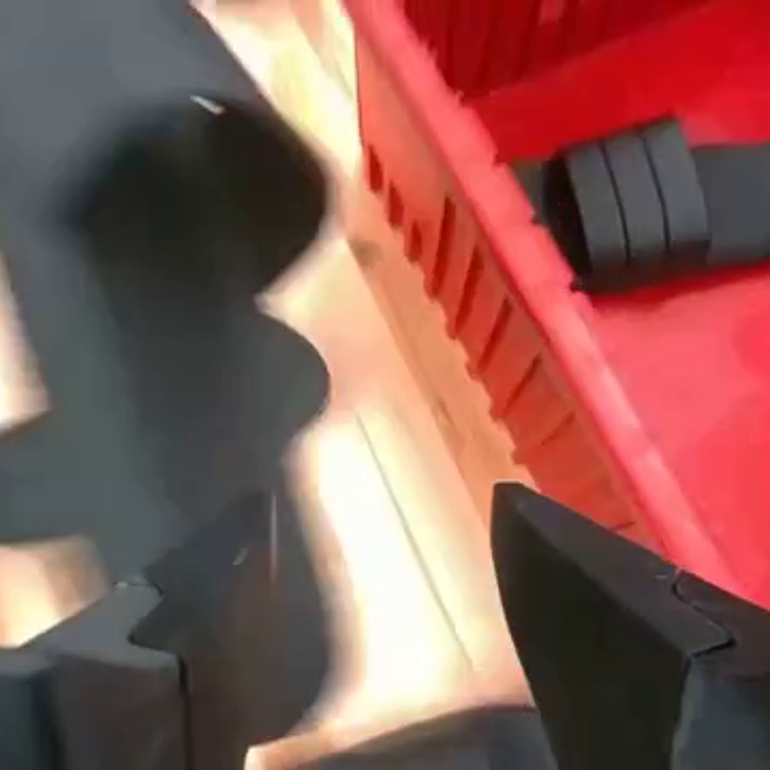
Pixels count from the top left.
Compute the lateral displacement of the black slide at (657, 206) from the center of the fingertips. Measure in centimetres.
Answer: Right: 19.6 cm.
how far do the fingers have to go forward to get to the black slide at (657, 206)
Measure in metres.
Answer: About 0.342 m.
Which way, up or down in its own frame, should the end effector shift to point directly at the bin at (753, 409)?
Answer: Down.
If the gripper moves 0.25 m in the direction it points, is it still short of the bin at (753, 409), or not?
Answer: Yes.
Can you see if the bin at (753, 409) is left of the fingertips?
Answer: No.
